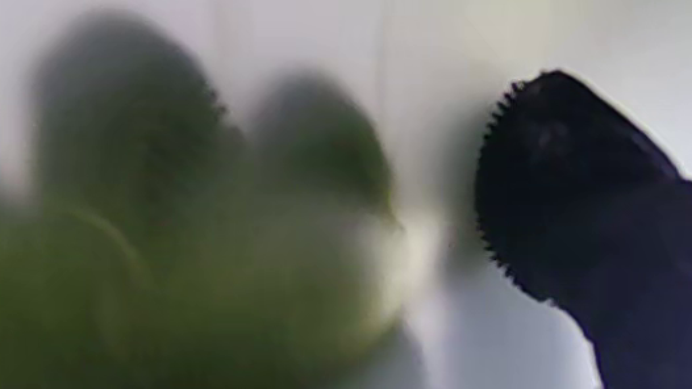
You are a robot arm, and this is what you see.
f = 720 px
* **Distance (the surface at (251, 287), the surface at (201, 66)) (inches):** 1
* **distance from camera to the surface at (201, 66) (inches):** 3
* **the surface at (251, 287) z distance from camera (inches):** 4
